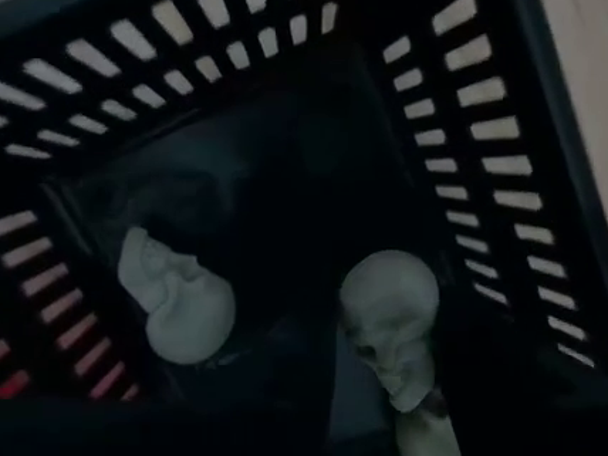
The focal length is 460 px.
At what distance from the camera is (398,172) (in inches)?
4.67

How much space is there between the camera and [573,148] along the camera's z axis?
0.223ft

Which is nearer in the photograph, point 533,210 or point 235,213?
point 533,210

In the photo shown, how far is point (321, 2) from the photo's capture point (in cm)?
8.6

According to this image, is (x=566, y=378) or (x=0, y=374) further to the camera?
(x=0, y=374)

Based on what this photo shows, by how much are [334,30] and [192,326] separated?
0.243 ft

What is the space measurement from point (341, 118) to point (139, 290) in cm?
6.2

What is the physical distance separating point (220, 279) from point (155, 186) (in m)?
0.03

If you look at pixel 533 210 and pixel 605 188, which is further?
pixel 605 188

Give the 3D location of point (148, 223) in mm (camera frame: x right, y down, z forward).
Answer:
(-38, -1, 118)

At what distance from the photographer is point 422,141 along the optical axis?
0.11 meters

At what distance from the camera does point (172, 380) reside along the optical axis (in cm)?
12.5

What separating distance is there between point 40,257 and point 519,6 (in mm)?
104

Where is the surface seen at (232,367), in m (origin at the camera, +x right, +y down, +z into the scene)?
(-0.018, 0.035, 0.120)

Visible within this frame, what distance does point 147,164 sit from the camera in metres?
0.12

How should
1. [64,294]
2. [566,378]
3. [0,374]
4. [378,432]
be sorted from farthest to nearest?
[378,432], [64,294], [0,374], [566,378]

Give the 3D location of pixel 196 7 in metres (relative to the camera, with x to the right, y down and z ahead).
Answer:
(-0.016, -0.034, 0.072)

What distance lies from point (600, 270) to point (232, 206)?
8.1 cm

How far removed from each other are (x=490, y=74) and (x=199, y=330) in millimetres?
79

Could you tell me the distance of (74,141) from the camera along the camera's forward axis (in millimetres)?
103

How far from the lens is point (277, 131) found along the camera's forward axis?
11.5cm

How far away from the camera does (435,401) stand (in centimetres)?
11.8

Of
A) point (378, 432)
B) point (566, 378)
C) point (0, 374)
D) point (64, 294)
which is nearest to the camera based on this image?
point (566, 378)
